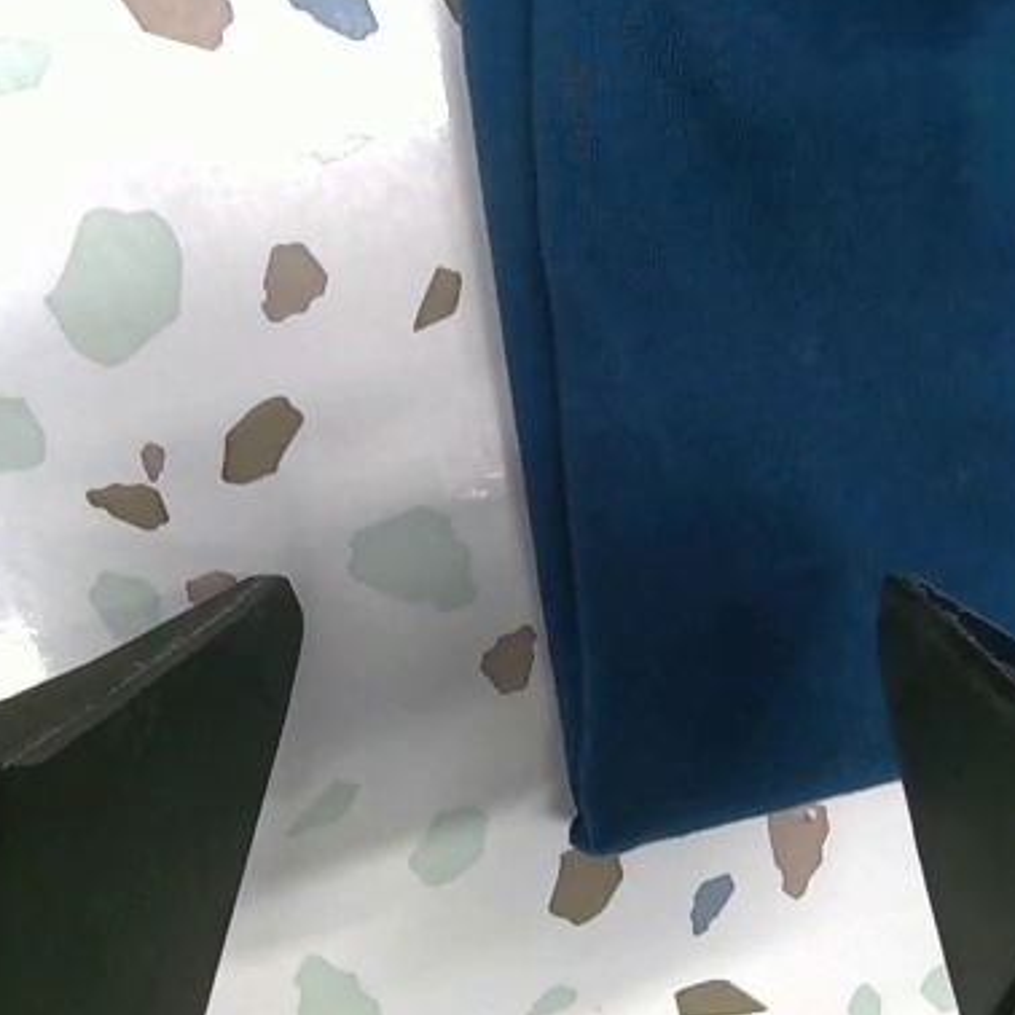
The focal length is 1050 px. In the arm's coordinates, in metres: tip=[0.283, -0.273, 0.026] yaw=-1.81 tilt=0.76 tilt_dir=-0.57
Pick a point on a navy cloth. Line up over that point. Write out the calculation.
Navy cloth: pixel (984, 149)
Going straight down, the gripper lands at: (574, 591)
Offset right in the image ~ 0.064 m
Offset up in the image ~ 0.065 m
Image right, in the arm's axes = (cos(yaw), sin(yaw)) = (cos(-1.81), sin(-1.81)) = (-0.237, -0.972)
Image up, in the arm's axes = (-sin(yaw), cos(yaw)) = (0.972, -0.237)
Move = offset right * image right + offset up * image up = 0.064 * (-0.237, -0.972) + 0.065 * (0.972, -0.237) = (0.048, -0.078) m
Goal = tip + move = (0.283, -0.273) + (0.048, -0.078) = (0.331, -0.351) m
Length of the move = sqrt(0.048**2 + (-0.078)**2) = 0.092 m
Lined up already (within 0.02 m)? 0.092 >= 0.02, so no
